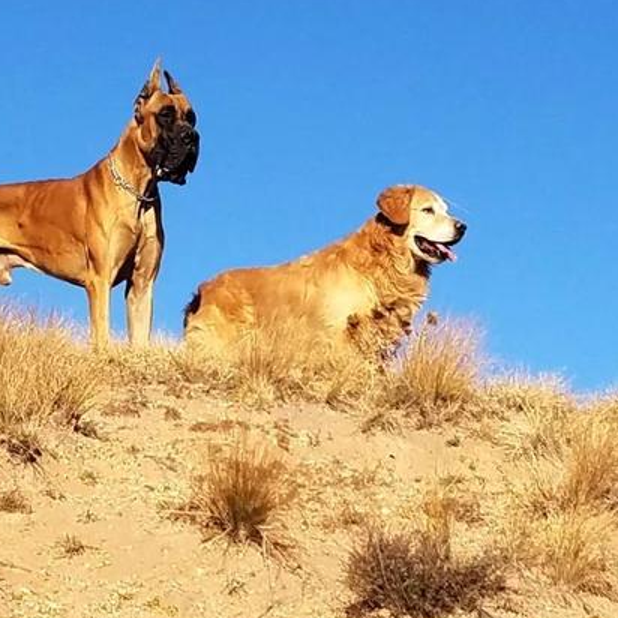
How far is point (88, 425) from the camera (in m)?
11.066
